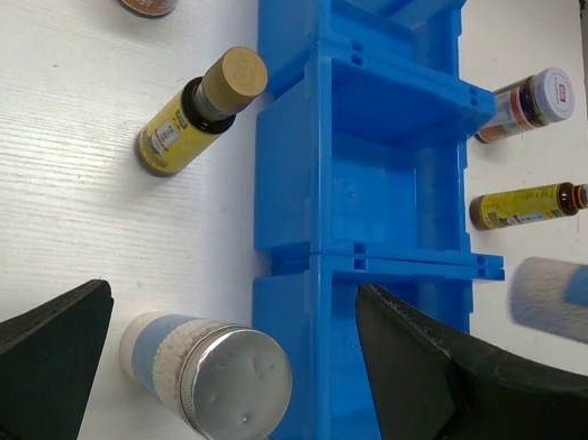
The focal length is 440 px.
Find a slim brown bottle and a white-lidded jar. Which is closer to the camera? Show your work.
Slim brown bottle: at (508, 209), depth ≈ 50.4 cm
White-lidded jar: at (222, 375), depth ≈ 20.8 cm
Compare the depths: 20.8 < 50.4
Answer: white-lidded jar
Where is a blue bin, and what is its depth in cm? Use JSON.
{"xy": [396, 12], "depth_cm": 49.1}
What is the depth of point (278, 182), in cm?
36.0
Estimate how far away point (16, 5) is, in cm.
32.1
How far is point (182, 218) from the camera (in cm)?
36.7
